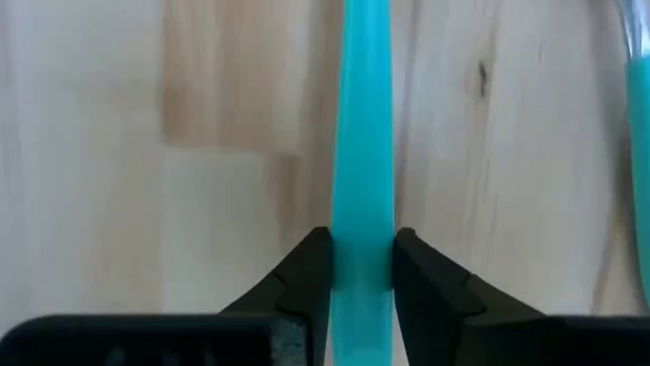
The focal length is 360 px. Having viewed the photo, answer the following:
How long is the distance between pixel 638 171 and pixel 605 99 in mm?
26

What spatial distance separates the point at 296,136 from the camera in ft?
0.364

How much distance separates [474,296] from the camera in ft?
0.211

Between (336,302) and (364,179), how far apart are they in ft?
0.114

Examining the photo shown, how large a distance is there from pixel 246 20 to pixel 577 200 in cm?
12.5

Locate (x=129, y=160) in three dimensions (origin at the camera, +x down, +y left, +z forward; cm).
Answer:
(-0.7, 5.9, 10.7)

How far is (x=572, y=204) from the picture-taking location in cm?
12.4

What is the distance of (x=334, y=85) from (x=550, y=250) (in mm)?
96

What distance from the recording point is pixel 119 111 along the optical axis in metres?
0.105

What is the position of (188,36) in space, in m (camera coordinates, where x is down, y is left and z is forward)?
(-0.042, 0.039, 0.103)

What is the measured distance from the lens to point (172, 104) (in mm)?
106

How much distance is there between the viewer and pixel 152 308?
0.117m

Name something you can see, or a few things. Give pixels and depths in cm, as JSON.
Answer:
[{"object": "turquoise spoon", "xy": [363, 148], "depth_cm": 9.8}]

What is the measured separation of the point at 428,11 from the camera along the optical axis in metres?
0.108

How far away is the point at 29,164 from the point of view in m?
0.105
